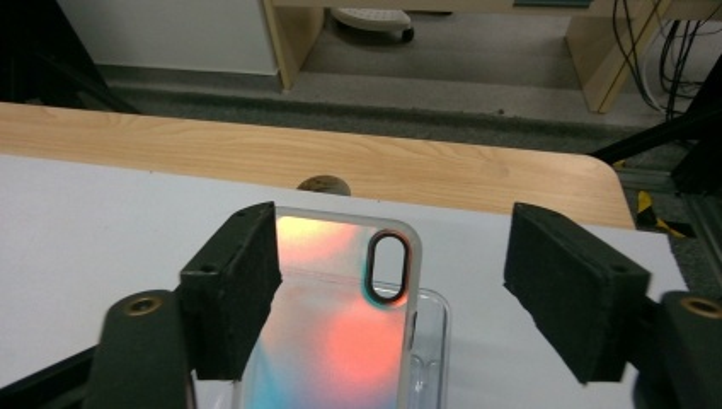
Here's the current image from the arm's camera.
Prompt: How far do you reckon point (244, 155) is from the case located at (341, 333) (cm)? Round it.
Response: 25

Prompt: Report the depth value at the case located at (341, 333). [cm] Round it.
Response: 16

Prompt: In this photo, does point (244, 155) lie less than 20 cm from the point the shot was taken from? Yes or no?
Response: No.

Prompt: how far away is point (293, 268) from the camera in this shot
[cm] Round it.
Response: 16

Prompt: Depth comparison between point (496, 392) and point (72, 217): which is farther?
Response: point (72, 217)

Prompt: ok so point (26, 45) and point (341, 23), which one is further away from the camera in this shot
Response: point (341, 23)

